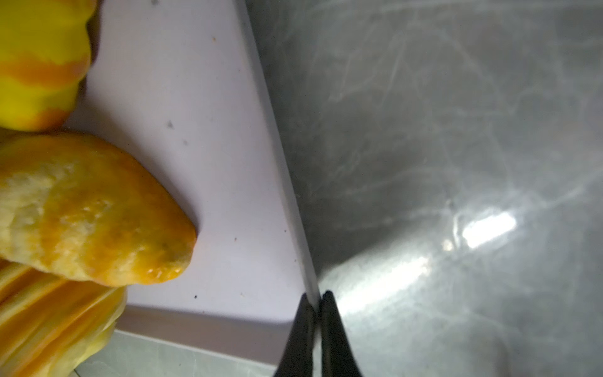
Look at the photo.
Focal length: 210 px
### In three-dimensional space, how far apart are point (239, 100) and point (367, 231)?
8.0 centimetres

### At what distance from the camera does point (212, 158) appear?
10.6 centimetres

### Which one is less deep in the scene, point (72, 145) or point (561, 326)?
Point (561, 326)

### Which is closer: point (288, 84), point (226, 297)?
Point (288, 84)

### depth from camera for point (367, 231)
9.7 centimetres

